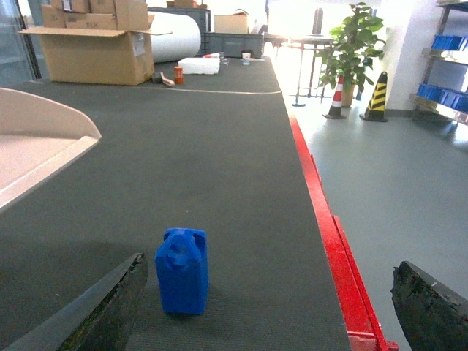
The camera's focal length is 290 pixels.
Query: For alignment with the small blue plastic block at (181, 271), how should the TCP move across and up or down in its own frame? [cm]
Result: left by 6.9 centimetres and down by 15.2 centimetres
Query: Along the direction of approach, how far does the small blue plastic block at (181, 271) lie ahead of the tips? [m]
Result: roughly 0.127 metres
